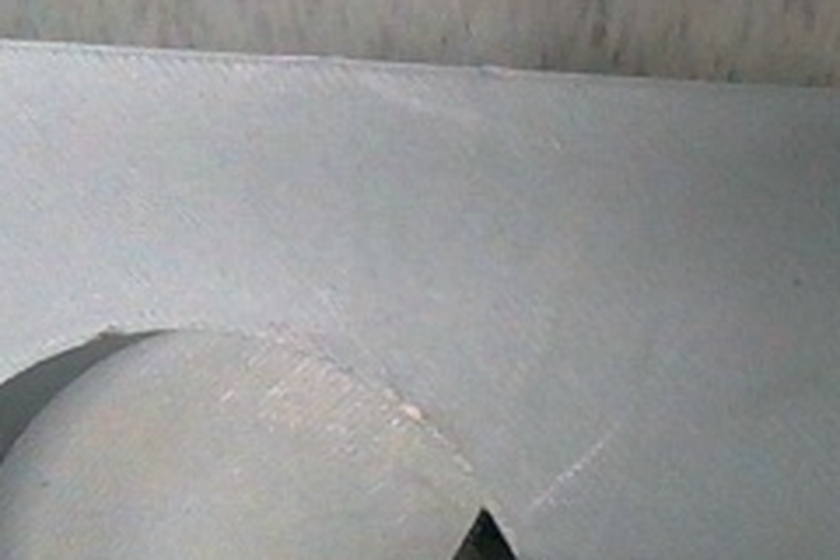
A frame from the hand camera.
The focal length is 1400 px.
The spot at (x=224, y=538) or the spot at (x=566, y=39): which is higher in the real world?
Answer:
spot at (x=224, y=538)
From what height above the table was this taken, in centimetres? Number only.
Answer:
22.7
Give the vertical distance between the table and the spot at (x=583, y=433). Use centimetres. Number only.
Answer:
13.6
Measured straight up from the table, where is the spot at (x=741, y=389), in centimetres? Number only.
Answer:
13.6
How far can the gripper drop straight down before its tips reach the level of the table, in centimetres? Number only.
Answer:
12.4
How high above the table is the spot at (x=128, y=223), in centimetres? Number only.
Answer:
13.7
